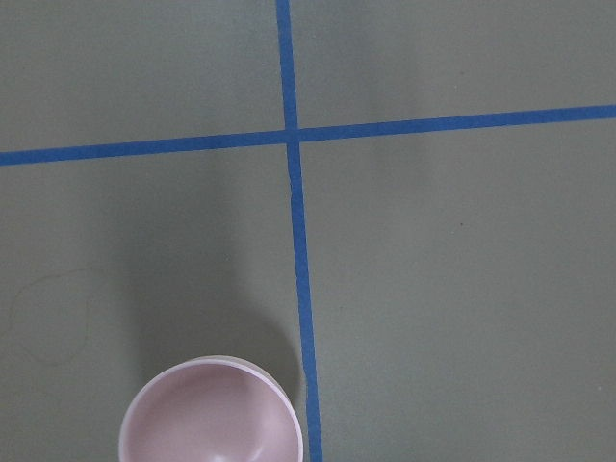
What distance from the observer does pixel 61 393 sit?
1.144 feet

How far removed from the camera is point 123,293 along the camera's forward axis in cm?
34.6

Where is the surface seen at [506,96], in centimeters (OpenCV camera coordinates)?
(15.3, -10.3, 34.3)

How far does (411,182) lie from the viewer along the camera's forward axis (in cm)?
34.5

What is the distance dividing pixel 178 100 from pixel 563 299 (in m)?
0.34

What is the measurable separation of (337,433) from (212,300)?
0.475 ft

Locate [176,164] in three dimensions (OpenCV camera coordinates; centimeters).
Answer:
(-10.2, -5.1, 34.3)

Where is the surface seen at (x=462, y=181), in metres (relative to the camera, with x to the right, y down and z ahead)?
(0.120, -0.037, 0.345)

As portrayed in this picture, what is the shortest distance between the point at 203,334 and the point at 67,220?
13.7 centimetres

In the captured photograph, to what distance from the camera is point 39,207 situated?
13.52 inches

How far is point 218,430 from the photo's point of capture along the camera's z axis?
346mm

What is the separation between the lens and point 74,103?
13.41 inches

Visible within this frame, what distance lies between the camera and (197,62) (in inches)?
13.39

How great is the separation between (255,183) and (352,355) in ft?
0.51

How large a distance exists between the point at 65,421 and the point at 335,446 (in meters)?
0.21

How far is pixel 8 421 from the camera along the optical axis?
1.145ft

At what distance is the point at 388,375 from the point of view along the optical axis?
0.35m

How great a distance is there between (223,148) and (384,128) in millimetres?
125
